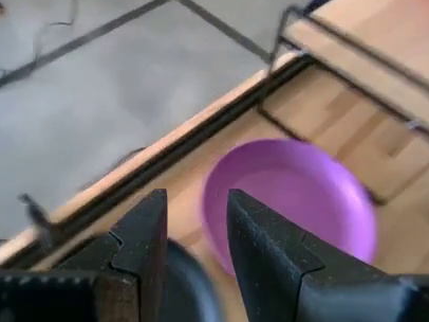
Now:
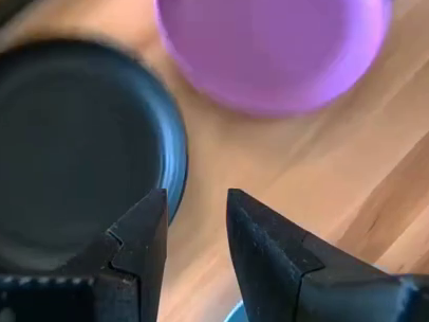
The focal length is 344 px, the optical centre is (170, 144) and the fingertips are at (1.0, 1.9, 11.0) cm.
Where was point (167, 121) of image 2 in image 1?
[208, 301]
